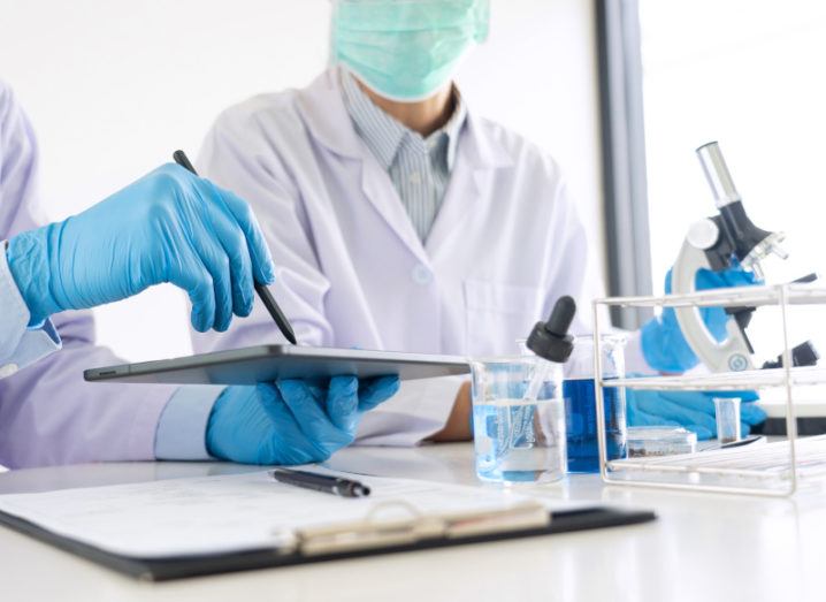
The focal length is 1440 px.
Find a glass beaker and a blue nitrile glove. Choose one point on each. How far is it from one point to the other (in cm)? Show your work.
Glass beaker: pixel (588, 403), depth: about 96.3 cm
Blue nitrile glove: pixel (147, 251), depth: about 99.2 cm
Difference across the image: about 31.7 cm
Depth difference = 99.2 - 96.3 = 2.9 cm
Distance = sqrt(difference across the image^2 + depth difference^2) = sqrt(31.7^2 + 2.9^2) = 31.8 cm
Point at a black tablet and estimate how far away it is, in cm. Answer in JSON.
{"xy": [280, 366], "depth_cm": 89.4}
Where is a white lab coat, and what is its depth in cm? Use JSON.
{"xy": [383, 252], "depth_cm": 150.1}
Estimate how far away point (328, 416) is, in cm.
104.5
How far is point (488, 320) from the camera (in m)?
1.532
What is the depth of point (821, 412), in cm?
123.5
